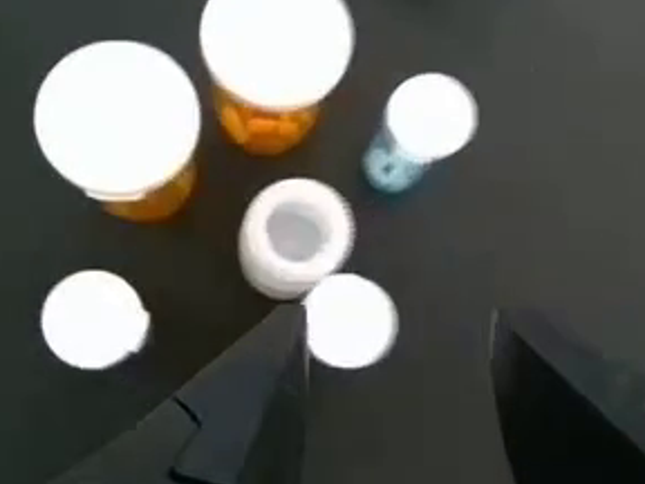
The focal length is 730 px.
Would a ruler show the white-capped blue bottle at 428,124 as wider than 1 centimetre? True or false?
true
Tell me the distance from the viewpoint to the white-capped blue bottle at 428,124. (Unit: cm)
22.5 centimetres
